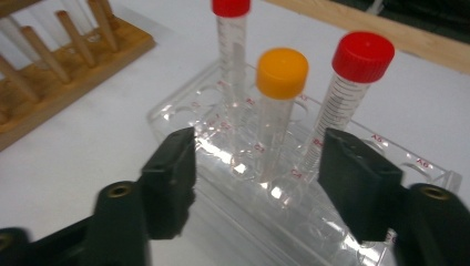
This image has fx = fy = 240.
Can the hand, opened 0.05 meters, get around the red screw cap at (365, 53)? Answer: yes
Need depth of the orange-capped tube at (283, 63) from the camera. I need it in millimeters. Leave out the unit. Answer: 96
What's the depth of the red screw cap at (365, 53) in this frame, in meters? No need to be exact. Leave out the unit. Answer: 0.09
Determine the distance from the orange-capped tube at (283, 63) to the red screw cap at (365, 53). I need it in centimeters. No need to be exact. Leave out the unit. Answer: 3
